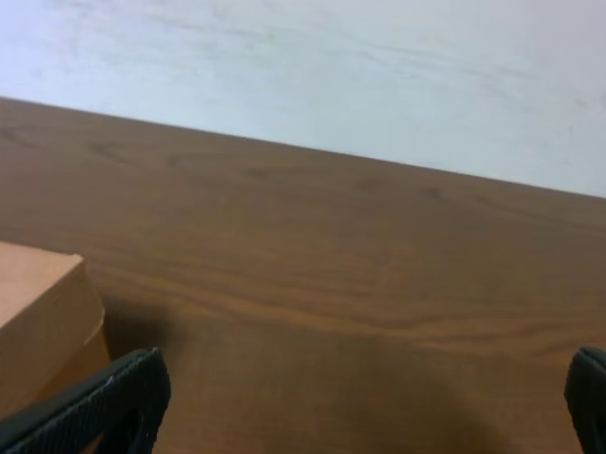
With respect to the fingers, the box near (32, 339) is located on the left.
For the fingertips to be even with the box, the arm must advance 6.4 centimetres.
